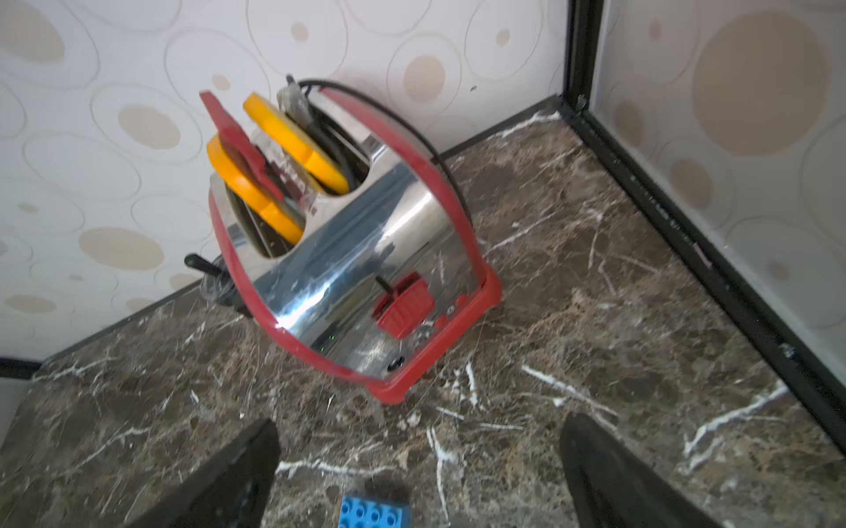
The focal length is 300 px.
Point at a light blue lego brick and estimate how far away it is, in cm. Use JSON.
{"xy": [362, 507], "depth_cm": 27.8}
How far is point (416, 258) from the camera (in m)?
0.22
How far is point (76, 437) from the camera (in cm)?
48.7
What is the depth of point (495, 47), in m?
0.39
